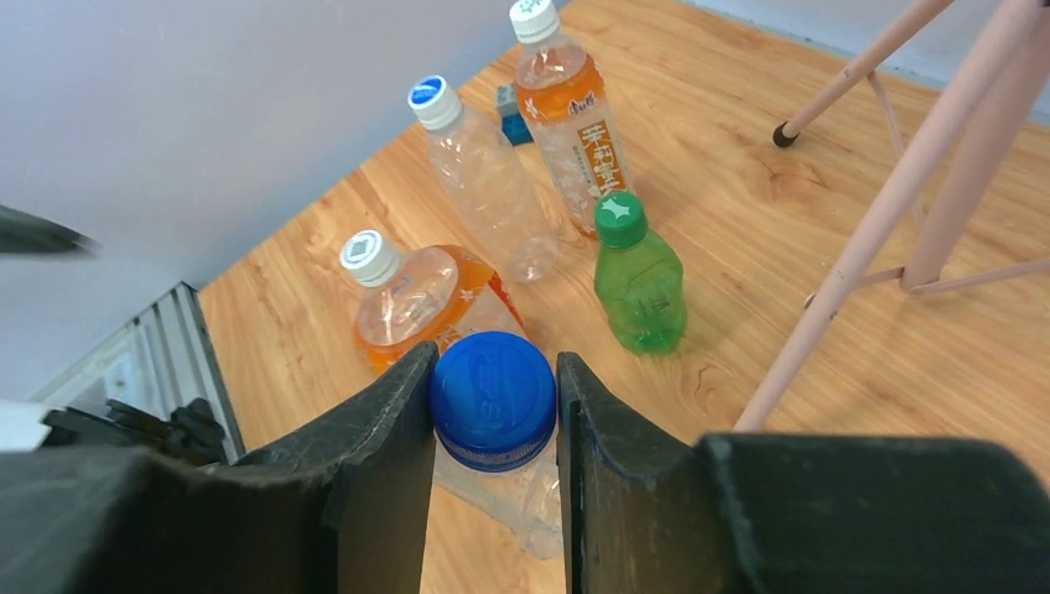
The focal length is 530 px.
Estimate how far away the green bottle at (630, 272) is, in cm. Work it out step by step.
Real size ~ 5.9 cm
Edges: (596, 272), (682, 272)
Size in the image = 682 - 596 = 86 px
Distance from the camera = focal length * real size / size in the image = 530 * 5.9 / 86 = 36.4 cm
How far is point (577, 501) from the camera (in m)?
0.080
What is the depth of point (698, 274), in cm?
45.5
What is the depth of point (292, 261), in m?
0.649
